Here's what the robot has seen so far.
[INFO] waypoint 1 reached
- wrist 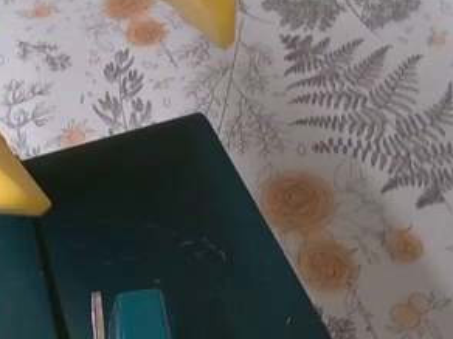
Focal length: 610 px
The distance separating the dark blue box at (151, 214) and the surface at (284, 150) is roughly 19.1 centimetres.
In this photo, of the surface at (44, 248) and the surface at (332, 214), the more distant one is the surface at (332, 214).
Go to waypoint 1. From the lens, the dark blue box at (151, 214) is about 17.8 centimetres away.
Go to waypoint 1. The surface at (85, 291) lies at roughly 16.1 centimetres from the camera.
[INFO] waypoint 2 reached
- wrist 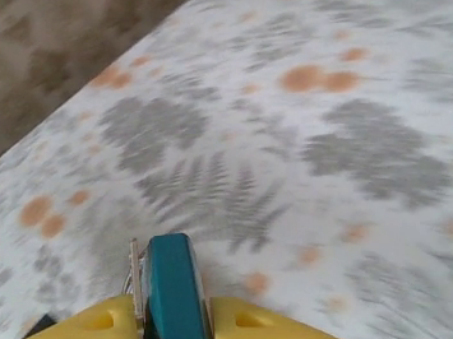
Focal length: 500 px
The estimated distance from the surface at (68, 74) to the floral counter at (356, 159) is 46.8 centimetres.
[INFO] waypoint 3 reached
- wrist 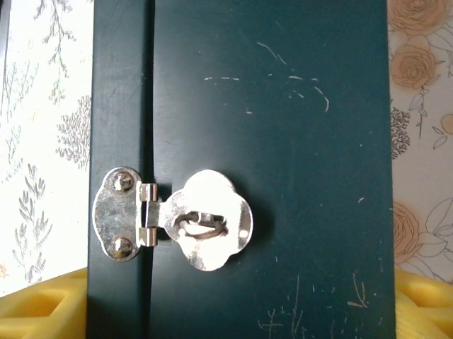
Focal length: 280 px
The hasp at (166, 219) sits 6.6 centimetres from the camera.
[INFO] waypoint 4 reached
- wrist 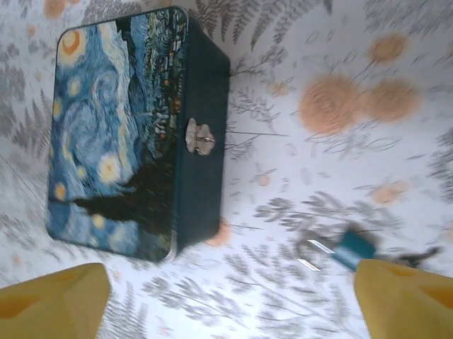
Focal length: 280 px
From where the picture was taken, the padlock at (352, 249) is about 19.7 centimetres away.
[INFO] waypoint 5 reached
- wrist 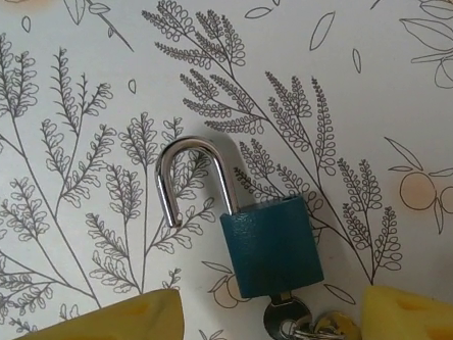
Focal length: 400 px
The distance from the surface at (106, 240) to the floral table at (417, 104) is 10.3 centimetres.
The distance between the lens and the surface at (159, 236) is 12.4 centimetres.
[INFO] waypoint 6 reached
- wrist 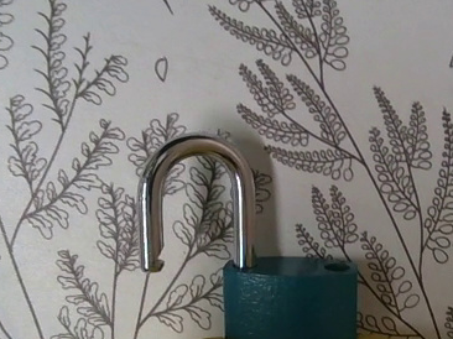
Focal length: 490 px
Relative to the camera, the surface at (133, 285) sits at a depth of 9.8 centimetres.
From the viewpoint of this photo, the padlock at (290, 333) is 8.4 centimetres away.
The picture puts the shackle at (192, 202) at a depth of 9.5 centimetres.
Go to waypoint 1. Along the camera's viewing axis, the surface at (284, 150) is 35.9 centimetres out.
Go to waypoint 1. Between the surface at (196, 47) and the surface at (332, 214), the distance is 16.0 centimetres.
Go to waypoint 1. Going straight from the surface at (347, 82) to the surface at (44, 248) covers 26.8 centimetres.
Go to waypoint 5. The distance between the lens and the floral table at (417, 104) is 11.3 centimetres.
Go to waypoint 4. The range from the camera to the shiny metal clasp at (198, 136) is 19.7 centimetres.
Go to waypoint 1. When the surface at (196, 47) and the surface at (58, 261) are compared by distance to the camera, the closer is the surface at (58, 261).
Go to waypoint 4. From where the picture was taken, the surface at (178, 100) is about 18.0 centimetres away.
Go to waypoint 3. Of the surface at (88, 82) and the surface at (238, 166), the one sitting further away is the surface at (88, 82).
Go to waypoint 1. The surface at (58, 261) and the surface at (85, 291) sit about 1.3 centimetres from each other.
